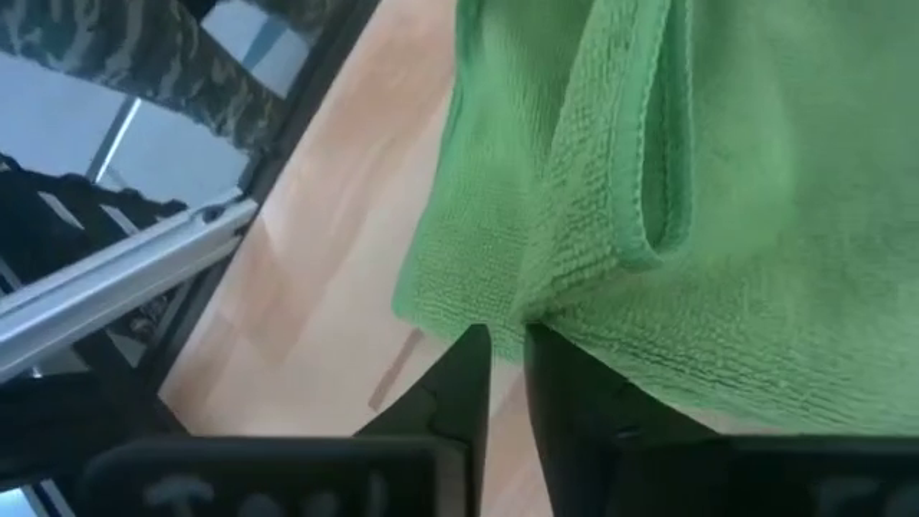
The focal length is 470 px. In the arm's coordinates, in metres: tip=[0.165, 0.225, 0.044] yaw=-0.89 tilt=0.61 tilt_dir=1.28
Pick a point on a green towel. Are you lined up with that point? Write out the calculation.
Green towel: pixel (671, 213)
Where the gripper would land if lowered straight down: (554, 335)
Error right in the picture ≈ 0.038 m
Error up in the picture ≈ 0.031 m
Picture right, in the arm's axes = (cos(yaw), sin(yaw)) = (cos(-0.89), sin(-0.89)) = (0.629, -0.777)
Picture up, in the arm's axes = (-sin(yaw), cos(yaw)) = (0.777, 0.629)
Move = error right × picture right + error up × picture up = 0.038 × (0.629, -0.777) + 0.031 × (0.777, 0.629) = (0.048, -0.010) m
New position = tip + move = (0.165, 0.225) + (0.048, -0.010) = (0.213, 0.215) m
Length of the move = √(0.048² + (-0.010)²) = 0.049 m
Lined up (within 0.02 m)? 0.049 ≥ 0.02, so no
